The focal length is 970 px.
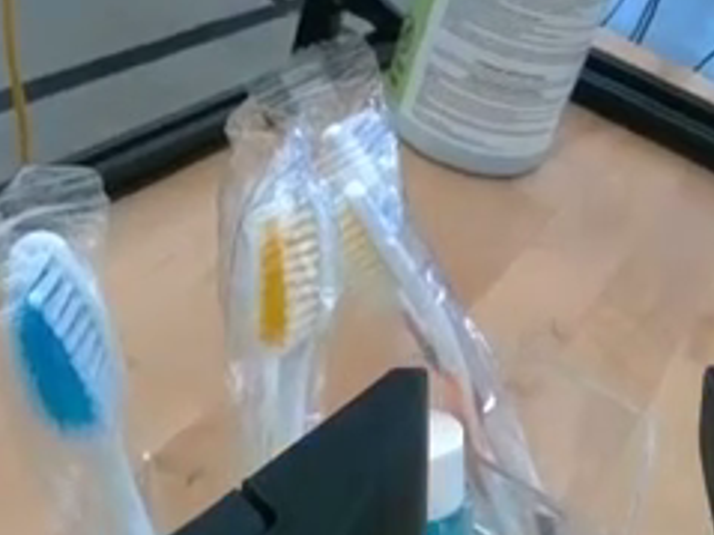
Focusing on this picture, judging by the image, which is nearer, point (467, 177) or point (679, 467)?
point (679, 467)

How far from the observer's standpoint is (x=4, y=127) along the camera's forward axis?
79.67 inches

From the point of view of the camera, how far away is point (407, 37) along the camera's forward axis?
55.7 cm

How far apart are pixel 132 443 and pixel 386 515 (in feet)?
0.929

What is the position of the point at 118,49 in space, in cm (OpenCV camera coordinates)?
(-56.9, -52.9, 239.8)

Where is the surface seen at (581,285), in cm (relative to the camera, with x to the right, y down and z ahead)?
(11.8, 0.9, 49.8)

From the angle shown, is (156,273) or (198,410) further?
(156,273)

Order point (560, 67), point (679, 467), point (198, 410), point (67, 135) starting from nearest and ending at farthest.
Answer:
1. point (198, 410)
2. point (679, 467)
3. point (560, 67)
4. point (67, 135)

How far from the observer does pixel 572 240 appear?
53.3cm

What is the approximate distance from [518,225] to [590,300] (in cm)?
6.4

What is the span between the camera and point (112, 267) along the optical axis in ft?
1.385

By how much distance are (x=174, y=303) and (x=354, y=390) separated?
0.085 m

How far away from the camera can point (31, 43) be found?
231.7 cm

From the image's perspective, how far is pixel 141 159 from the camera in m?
0.469

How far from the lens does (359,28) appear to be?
69.4cm

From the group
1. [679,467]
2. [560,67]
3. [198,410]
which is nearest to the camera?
[198,410]

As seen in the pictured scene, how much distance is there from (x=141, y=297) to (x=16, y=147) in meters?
1.672

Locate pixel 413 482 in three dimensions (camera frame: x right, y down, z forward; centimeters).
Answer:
(0.6, 2.0, 9.1)

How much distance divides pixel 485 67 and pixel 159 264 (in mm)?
210

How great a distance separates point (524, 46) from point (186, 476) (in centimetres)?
29.6

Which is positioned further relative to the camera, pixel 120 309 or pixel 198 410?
pixel 120 309

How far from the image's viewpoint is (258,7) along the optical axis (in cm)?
280.2

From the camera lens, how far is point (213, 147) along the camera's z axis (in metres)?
0.513
